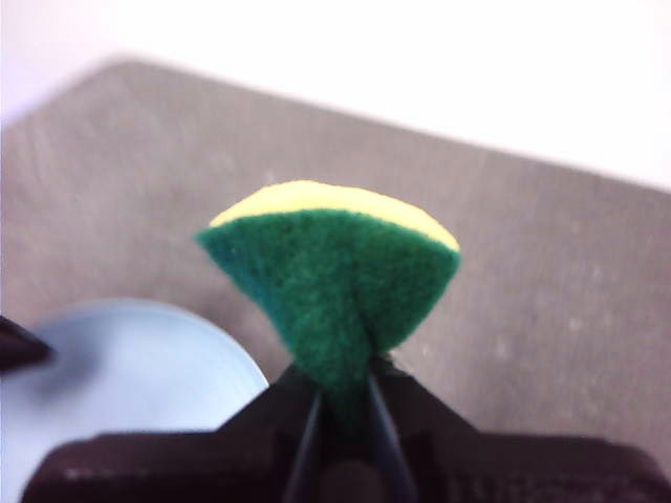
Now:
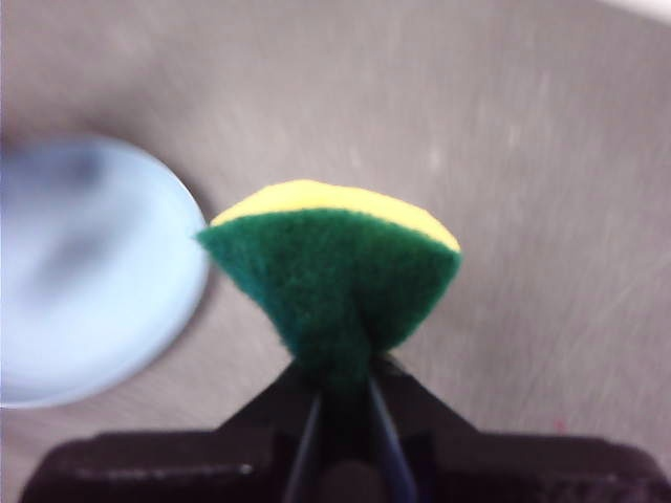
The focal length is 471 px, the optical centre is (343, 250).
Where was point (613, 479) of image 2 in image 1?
on the gripper
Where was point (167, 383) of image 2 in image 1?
out of view
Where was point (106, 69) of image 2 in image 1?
[217, 279]
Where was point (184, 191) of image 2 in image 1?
hidden
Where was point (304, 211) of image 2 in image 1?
moved
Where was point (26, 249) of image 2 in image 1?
hidden
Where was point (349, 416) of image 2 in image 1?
on the gripper
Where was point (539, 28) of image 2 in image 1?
[584, 223]
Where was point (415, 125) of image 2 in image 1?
[481, 315]
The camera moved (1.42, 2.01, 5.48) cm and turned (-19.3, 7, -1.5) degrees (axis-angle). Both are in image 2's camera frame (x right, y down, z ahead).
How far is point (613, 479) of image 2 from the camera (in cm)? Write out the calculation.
In image 1: it moves with the camera, so can't triangulate
Depth ~ 5.4 cm
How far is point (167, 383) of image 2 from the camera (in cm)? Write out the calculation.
In image 1: out of view, so can't triangulate
Depth ~ 32.9 cm
